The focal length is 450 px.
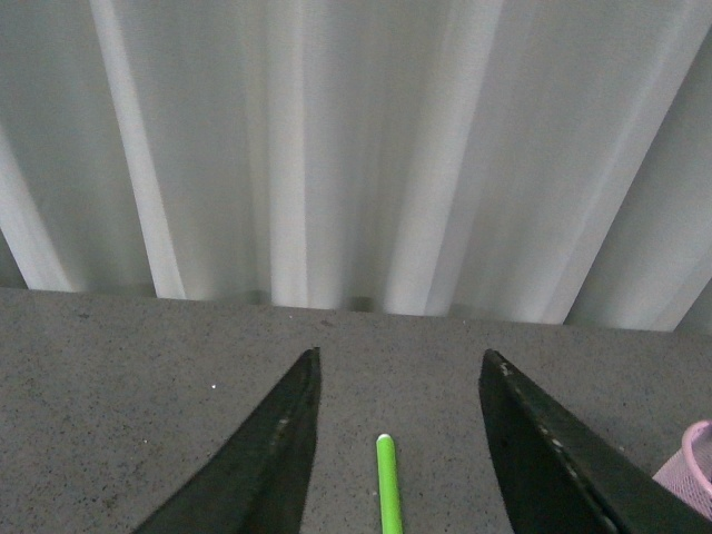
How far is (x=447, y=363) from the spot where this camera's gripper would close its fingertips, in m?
0.425

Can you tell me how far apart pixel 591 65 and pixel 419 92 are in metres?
0.161

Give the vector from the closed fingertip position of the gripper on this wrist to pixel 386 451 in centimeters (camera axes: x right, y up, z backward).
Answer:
(1.8, -13.5, -28.9)

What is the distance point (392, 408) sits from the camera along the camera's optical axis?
446 mm

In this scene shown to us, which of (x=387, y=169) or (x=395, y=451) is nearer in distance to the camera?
(x=395, y=451)

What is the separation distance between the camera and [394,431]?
42.3 centimetres

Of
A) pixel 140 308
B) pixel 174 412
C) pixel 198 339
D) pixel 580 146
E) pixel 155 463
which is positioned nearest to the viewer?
pixel 155 463

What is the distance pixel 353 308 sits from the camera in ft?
1.972

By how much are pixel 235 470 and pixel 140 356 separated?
1.533 ft

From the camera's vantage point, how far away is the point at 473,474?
15.48 inches

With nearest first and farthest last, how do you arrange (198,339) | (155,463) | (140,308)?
(155,463), (198,339), (140,308)

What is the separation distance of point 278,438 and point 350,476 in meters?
0.345

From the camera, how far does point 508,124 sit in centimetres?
47.0

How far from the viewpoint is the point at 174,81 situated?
1.348ft

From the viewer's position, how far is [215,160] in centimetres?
48.2

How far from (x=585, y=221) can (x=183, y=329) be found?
46.7cm

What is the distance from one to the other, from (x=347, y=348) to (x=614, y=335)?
354 mm

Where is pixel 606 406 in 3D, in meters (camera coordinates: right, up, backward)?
(0.271, -0.144, -0.476)

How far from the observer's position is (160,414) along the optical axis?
0.417 m

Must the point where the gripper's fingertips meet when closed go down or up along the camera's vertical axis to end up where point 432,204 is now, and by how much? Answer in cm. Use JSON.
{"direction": "up", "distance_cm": 9.4}

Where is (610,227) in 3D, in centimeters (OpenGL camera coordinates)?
(29.2, 5.3, -50.5)

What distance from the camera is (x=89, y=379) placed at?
0.443 meters

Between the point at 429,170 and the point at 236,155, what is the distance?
213 mm

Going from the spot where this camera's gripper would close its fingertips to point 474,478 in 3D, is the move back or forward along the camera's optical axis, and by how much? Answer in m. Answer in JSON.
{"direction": "forward", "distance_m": 0.287}

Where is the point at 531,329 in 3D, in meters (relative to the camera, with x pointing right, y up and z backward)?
(0.226, -0.072, -0.569)

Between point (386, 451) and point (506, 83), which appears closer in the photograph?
point (386, 451)
